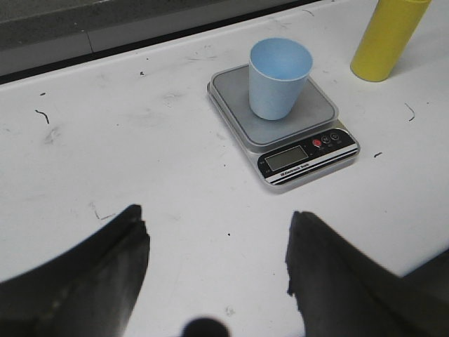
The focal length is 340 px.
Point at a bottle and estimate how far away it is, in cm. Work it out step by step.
Pixel: (386, 36)
Opposite edges: (368, 25), (406, 44)
Apparent size = sqrt((406 - 368)^2 + (44 - 25)^2) = 42 px
True size ≈ 6.2 cm
Depth = focal length * true size / apparent size = 340 * 6.2 / 42 = 50.2 cm
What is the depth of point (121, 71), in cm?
55.0
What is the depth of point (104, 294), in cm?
8.4
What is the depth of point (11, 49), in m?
0.491
